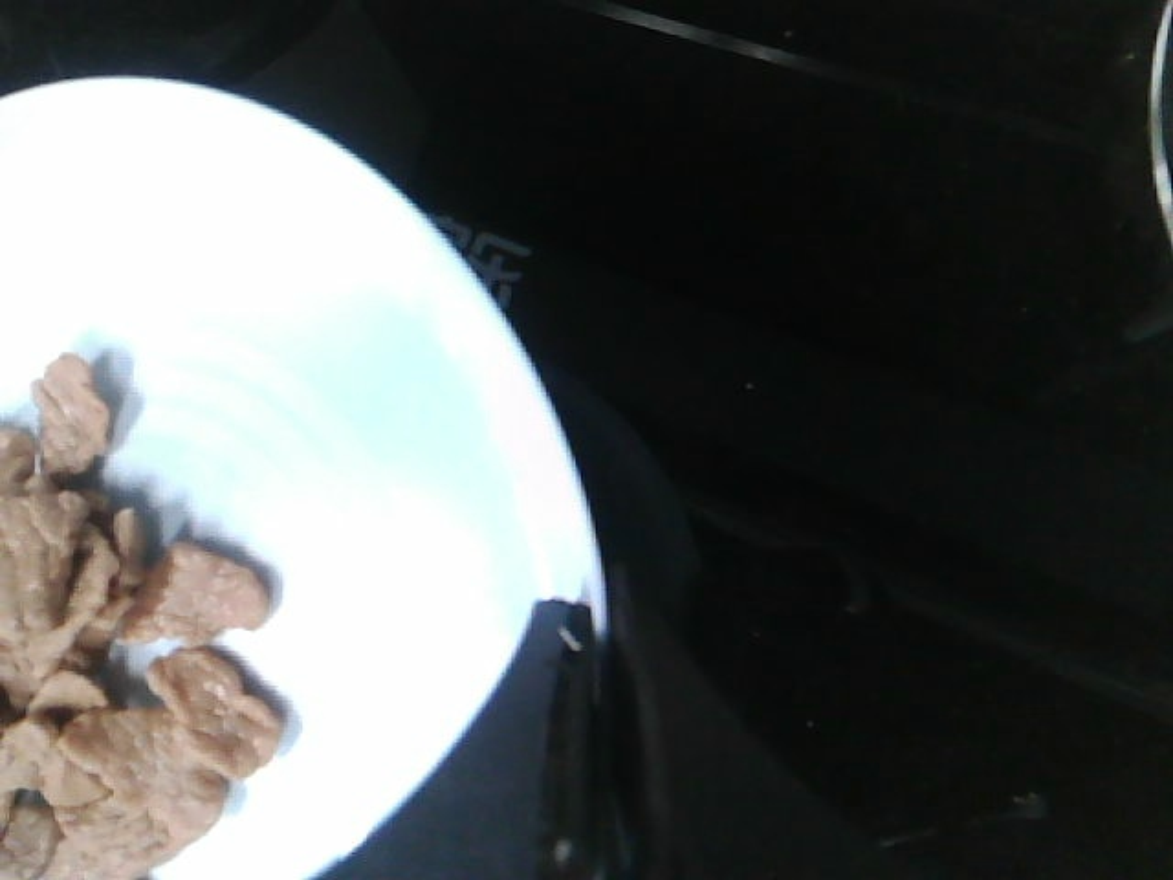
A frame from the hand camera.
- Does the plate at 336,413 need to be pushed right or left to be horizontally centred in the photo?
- Right.
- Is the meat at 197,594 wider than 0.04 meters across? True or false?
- False.
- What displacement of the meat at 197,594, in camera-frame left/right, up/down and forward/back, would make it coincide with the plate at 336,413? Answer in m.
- 0.022 meters to the right; 0.028 meters up; 0.002 meters back.
